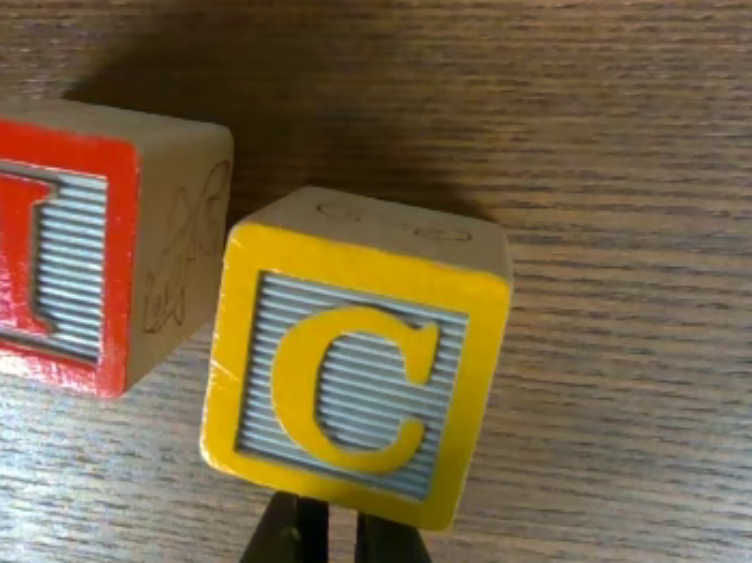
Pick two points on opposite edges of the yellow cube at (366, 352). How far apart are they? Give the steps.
Physical size ≈ 3.0 cm
Edges: (218, 316), (489, 383)
Size in the image = sqrt((489 - 218)^2 + (383 - 316)^2) = 279 px
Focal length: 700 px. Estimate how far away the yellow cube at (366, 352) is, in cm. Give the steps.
Depth = focal length * physical size / size in the image = 700 * 3.0 / 279 = 7.5 cm
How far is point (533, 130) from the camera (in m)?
0.092
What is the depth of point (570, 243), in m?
0.095
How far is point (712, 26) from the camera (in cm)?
8.4
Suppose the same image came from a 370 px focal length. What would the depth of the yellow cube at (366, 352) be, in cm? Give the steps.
Depth = focal length * physical size / size in the image = 370 * 3.0 / 279 = 4.0 cm
